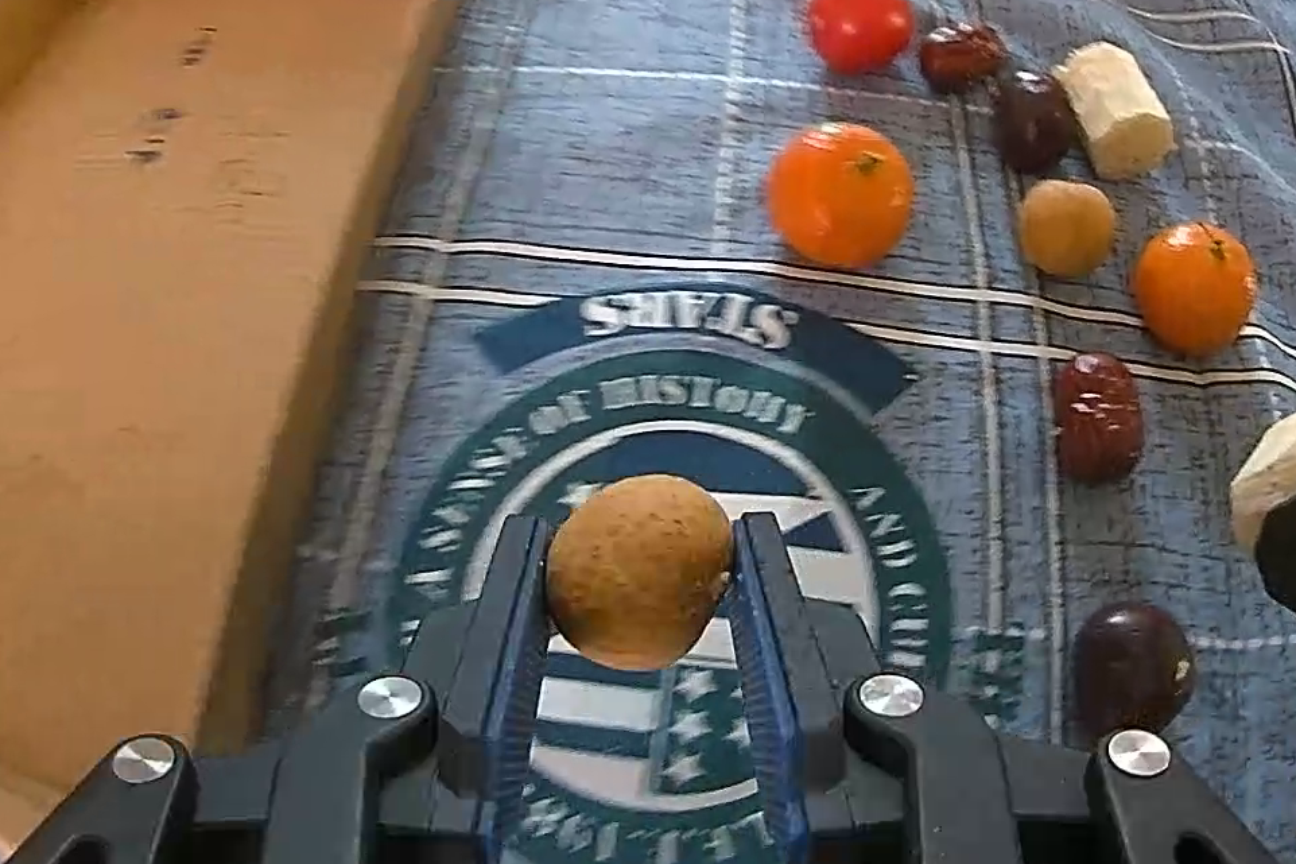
So which is further, the cardboard tray or the brown fruit?
The cardboard tray

How wide is the brown fruit, for grasping purposes?
2.5 cm

